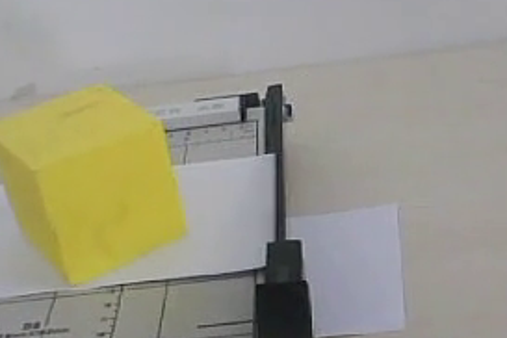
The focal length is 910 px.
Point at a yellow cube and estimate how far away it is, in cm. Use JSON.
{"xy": [82, 160], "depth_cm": 38.4}
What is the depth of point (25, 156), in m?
0.385
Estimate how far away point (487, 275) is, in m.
0.441
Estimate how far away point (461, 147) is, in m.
0.543
